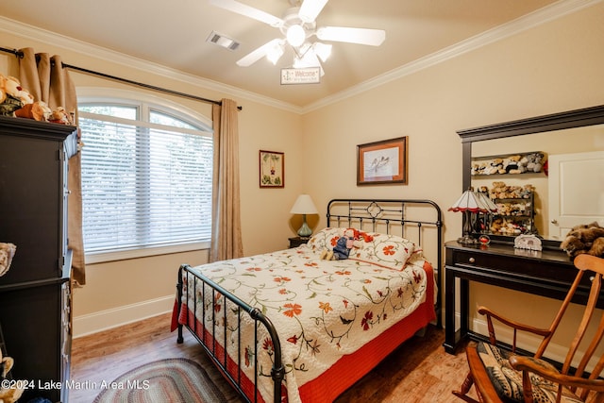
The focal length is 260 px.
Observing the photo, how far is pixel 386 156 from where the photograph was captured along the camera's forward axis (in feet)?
10.1

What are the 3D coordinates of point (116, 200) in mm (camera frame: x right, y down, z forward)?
(-1901, -10, 2689)

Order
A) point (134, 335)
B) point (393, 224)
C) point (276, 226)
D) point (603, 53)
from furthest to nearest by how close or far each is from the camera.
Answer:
point (276, 226)
point (393, 224)
point (134, 335)
point (603, 53)

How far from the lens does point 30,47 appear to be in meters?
2.19

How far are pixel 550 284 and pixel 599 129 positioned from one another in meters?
1.12

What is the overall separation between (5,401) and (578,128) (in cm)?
349

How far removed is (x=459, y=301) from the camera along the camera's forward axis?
2521 millimetres

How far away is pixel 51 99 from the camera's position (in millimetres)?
2246

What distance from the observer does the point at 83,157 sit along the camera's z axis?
2.51 m

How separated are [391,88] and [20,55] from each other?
343 centimetres

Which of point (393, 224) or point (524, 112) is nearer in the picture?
point (524, 112)

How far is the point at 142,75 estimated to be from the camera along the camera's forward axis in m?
2.79

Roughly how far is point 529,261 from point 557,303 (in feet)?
1.93

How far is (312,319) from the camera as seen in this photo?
143cm

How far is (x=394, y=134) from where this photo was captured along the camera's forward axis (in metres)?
3.02

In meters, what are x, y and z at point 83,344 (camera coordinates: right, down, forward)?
(-1.96, 1.28, 2.35)

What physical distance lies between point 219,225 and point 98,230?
117 centimetres

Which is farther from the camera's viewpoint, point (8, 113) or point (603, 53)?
point (603, 53)

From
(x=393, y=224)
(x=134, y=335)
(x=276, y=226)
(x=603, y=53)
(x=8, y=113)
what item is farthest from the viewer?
(x=276, y=226)

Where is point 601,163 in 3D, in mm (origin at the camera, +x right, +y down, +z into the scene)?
(2049, -258, 1794)

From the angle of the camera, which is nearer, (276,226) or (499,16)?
(499,16)

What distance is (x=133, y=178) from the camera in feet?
9.14

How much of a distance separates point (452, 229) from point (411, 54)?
5.86 ft
